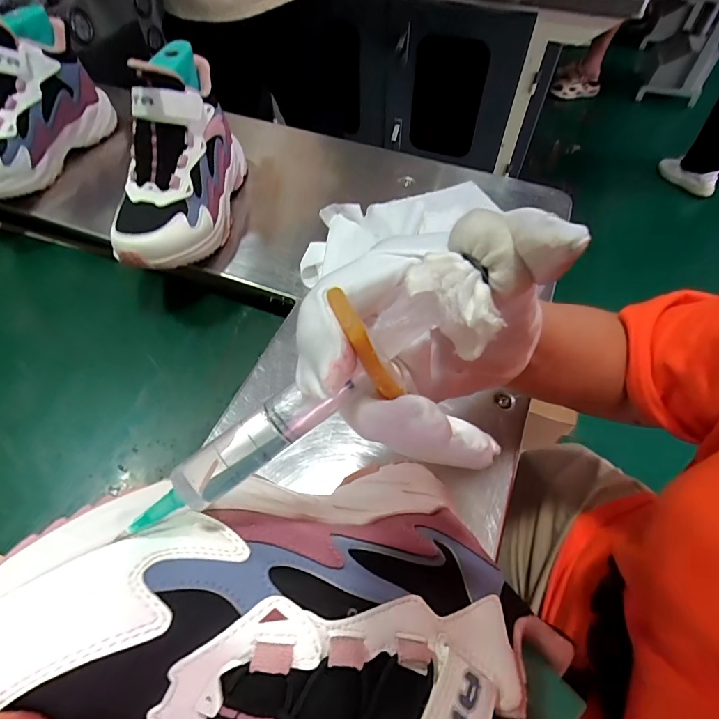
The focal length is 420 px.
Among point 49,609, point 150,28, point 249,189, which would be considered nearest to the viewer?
point 49,609

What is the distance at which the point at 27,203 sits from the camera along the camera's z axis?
0.510 metres

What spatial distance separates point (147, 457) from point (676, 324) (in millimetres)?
415

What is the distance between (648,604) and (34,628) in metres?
0.285

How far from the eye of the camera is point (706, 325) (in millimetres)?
257

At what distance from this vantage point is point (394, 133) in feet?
5.222

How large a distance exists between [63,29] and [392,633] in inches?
28.02

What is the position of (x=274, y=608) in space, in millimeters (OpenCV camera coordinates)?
(-28, 82, 139)

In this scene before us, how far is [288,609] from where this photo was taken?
0.462ft

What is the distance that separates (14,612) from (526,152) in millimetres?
2333

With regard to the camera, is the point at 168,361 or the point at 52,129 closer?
the point at 168,361

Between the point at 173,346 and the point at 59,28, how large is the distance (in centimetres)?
42.5

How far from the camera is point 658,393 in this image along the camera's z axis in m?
0.284

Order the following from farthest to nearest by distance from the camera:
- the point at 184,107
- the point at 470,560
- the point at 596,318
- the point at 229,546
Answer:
the point at 184,107
the point at 596,318
the point at 470,560
the point at 229,546

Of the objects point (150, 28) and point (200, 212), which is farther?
point (150, 28)

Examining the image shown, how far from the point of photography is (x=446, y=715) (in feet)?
0.460

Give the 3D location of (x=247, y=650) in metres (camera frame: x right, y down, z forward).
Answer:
(-0.036, 0.092, 0.134)

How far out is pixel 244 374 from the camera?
0.404 meters

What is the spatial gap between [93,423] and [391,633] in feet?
1.149

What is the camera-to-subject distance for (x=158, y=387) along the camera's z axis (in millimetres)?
410

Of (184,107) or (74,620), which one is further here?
(184,107)

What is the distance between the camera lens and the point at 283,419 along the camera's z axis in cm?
13.2

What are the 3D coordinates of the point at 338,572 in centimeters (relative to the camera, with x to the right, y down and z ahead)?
(-0.8, 8.0, 15.9)
